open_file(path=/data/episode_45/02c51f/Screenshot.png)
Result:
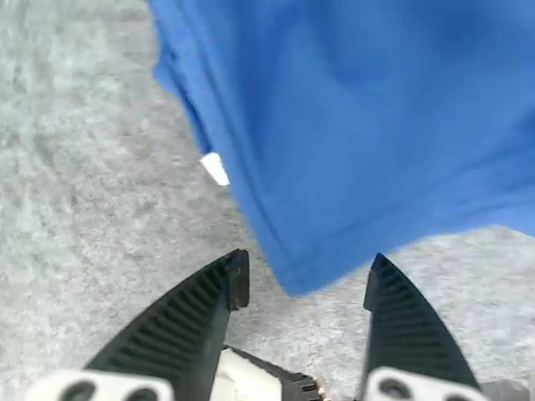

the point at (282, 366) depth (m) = 0.27
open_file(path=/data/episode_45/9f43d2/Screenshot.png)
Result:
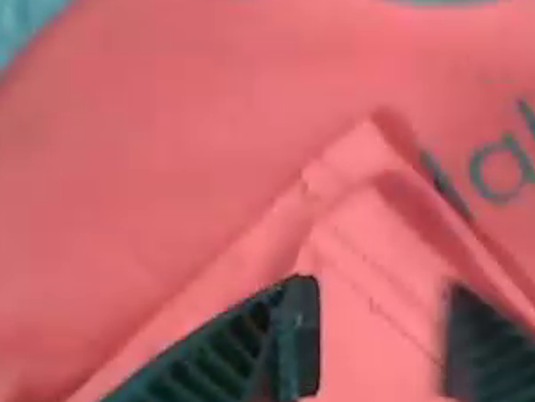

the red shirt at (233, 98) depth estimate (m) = 0.16
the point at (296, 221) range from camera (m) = 0.16
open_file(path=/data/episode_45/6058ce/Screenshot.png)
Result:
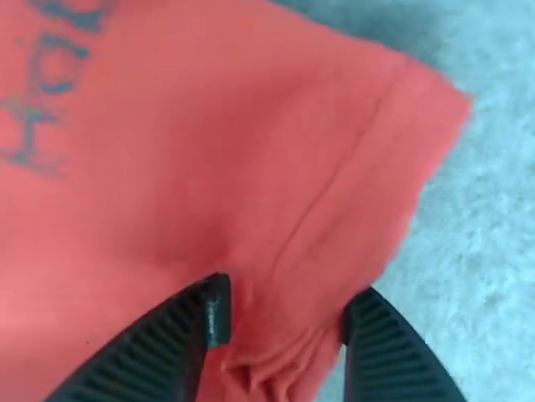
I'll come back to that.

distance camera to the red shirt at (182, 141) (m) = 0.12
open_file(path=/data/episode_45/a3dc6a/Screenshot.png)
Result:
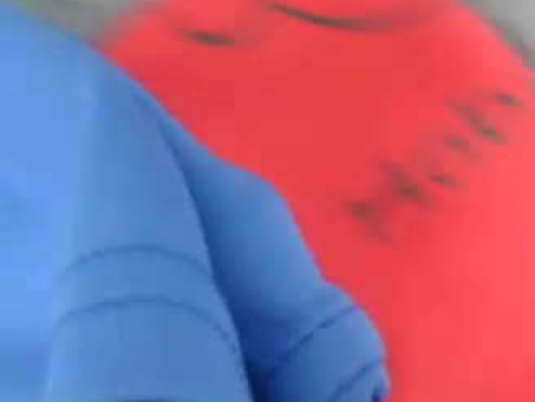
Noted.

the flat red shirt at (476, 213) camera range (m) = 0.18
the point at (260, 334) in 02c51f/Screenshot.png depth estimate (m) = 0.26
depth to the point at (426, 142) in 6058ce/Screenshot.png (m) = 0.12
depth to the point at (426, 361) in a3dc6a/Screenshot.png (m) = 0.18
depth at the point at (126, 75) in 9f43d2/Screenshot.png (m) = 0.16
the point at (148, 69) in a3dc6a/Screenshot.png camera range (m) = 0.19
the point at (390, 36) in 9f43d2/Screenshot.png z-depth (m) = 0.15
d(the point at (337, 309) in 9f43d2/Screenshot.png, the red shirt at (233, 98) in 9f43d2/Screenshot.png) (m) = 0.04
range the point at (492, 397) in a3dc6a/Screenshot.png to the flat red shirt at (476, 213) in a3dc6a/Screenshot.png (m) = 0.05
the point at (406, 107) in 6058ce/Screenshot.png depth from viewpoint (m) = 0.11
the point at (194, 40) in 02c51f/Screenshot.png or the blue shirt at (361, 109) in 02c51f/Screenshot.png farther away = blue shirt at (361, 109) in 02c51f/Screenshot.png
